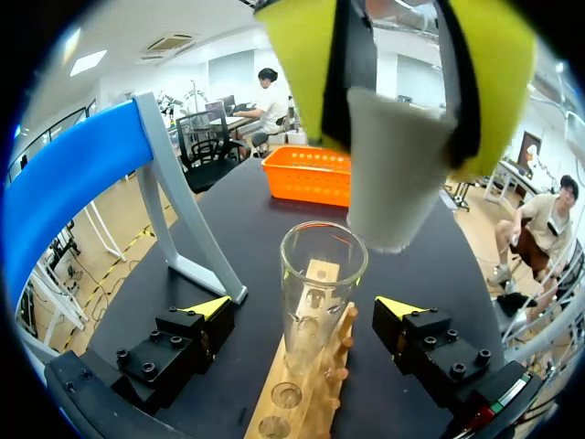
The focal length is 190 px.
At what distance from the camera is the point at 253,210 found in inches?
16.15

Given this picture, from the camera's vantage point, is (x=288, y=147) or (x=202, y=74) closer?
(x=288, y=147)

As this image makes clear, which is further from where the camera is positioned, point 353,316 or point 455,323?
point 455,323

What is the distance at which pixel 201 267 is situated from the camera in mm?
268

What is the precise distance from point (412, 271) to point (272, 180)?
0.33 metres

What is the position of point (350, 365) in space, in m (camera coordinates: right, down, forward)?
(0.058, 0.161, 0.181)

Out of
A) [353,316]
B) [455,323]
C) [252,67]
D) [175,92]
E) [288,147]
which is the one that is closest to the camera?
[353,316]

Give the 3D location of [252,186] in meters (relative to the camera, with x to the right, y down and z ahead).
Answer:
(-0.129, -0.111, 0.496)

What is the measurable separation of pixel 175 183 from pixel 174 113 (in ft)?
9.31

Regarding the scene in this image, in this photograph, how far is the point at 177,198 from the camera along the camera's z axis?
13.9 centimetres

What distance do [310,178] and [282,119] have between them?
223.6 cm

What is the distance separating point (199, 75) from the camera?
12.631 feet

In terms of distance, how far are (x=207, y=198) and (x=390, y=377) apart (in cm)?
51.9

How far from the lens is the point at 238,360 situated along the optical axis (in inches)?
7.15

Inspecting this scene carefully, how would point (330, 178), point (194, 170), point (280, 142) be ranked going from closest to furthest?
point (330, 178)
point (194, 170)
point (280, 142)

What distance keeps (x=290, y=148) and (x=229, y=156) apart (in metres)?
1.36

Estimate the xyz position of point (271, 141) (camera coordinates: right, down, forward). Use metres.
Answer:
(-0.563, -1.662, 3.435)

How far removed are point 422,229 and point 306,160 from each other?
345 millimetres

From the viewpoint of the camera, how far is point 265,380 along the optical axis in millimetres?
166

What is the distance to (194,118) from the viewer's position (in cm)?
125.2

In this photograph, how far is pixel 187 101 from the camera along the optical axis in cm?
194.7

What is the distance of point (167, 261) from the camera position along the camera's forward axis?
0.27 metres
